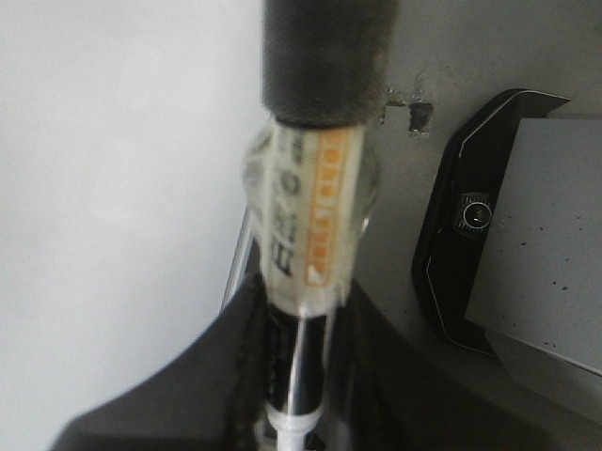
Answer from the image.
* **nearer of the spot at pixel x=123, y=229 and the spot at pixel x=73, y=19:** the spot at pixel x=73, y=19
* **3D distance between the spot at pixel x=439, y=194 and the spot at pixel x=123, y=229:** 78.3 centimetres
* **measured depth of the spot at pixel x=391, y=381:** 7.5 centimetres
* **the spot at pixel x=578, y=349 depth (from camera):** 55.8 centimetres
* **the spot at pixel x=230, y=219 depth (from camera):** 38.0 centimetres
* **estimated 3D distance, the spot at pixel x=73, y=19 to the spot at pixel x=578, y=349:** 61.4 centimetres
